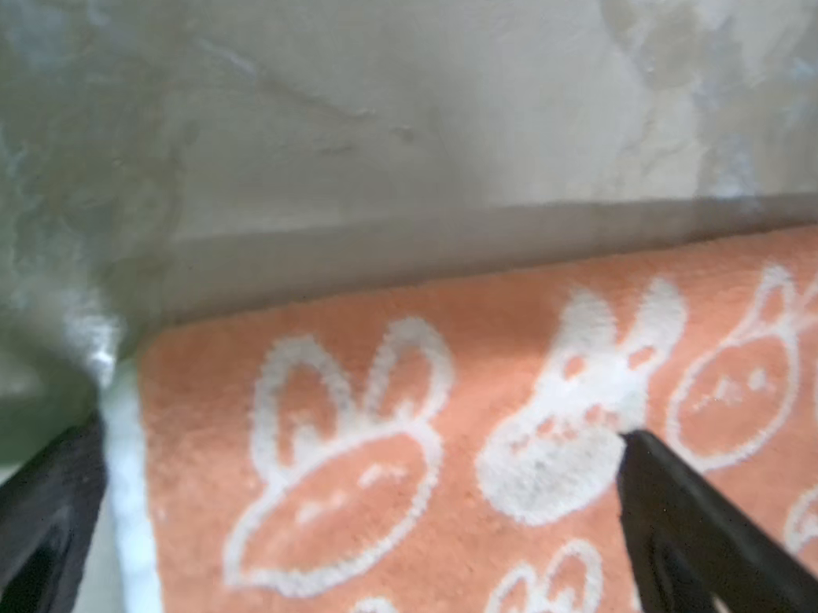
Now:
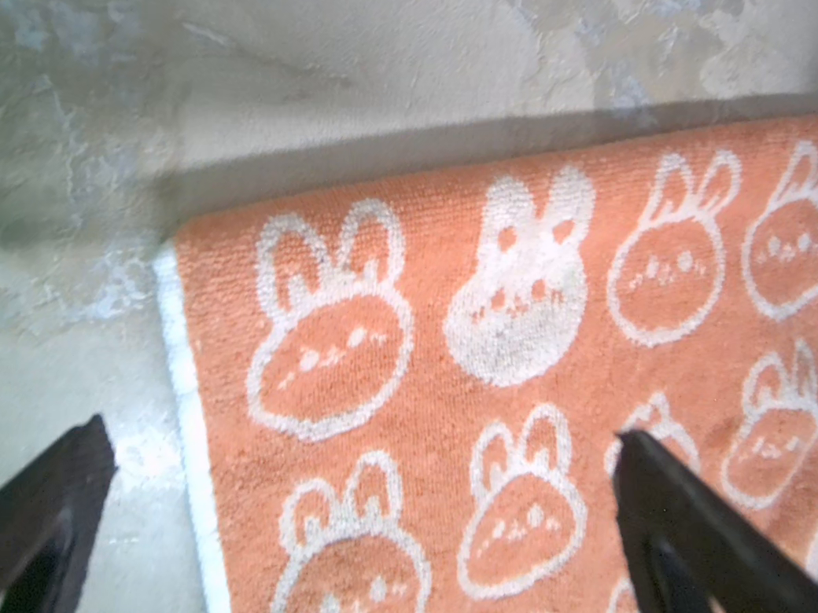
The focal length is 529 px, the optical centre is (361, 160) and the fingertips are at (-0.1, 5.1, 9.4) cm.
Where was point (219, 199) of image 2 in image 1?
[219, 292]
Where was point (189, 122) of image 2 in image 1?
[190, 176]
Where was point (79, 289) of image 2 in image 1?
[16, 394]
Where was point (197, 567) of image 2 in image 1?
out of view
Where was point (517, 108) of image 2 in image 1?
[611, 182]
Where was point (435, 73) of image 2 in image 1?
[520, 132]
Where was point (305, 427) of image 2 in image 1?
[292, 581]
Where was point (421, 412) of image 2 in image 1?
[436, 555]
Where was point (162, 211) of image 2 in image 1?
[142, 292]
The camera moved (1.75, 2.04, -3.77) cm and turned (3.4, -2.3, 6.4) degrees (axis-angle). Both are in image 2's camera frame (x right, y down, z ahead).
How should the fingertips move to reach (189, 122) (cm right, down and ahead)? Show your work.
Match in image 1: (190, 176)
Lens distortion: small
Without the rotation = (190, 176) rotated by (-3.4, 2.3, -6.4) degrees = (217, 225)
Disparity in y = 225 - 122 = 103 px
Pixels from centre = 225 - 160 = 65 px
Depth = (focal length * move down - pixels from centre * move ahead) / disparity = (529 * 2.04 - 65 * (-3.77)) / 103 = (1079.16 - (-245.05)) / 103 = 1324.21 / 103 = 12.9 cm
Right of the camera = (x - centre x) * depth / focal length = (189 - 361) * 12.9 / 529 = -4.2 cm
Down from the camera = (y - centre y) * depth / focal length = (122 - 160) * 12.9 / 529 = -0.9 cm
Offset = (right, down, depth) - fingertips = (-4.2, -0.9, 12.9) - (-0.1, 5.1, 9.4) = (-4.1, -6.0, 3.5) cm
Between the fingers? no
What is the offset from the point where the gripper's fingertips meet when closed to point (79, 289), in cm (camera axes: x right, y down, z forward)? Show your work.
Match in image 1: (16, 394)
Lens distortion: small
Without the rotation = (16, 394) rotated by (-3.4, 2.3, -6.4) degrees = (65, 463)
Disparity in y = 463 - 289 = 174 px
Pixels from centre = 463 - 160 = 303 px
Depth = (focal length * move down - pixels from centre * move ahead) / disparity = (529 * 2.04 - 303 * (-3.77)) / 174 = (1079.16 - (-1142.31)) / 174 = 2221.47 / 174 = 12.8 cm
Right of the camera: about -6.8 cm
Down from the camera: about 2.9 cm
Offset = (right, down, depth) - fingertips = (-6.8, 2.9, 12.8) - (-0.1, 5.1, 9.4) = (-6.7, -2.2, 3.4) cm
Between the fingers? no
